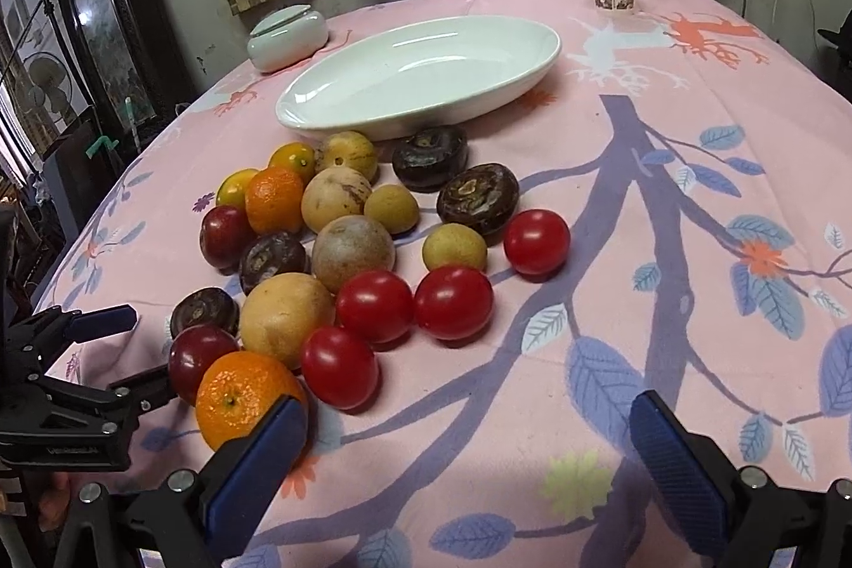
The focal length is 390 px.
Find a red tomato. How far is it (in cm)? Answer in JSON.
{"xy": [451, 296], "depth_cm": 14.5}
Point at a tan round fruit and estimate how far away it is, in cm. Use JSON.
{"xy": [289, 304], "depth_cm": 14.8}
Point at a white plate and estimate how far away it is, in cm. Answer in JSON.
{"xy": [437, 72], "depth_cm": 32.9}
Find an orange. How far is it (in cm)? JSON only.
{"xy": [240, 384], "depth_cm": 11.8}
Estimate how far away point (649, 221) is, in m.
0.181
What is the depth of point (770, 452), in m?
0.100
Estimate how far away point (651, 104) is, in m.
0.249
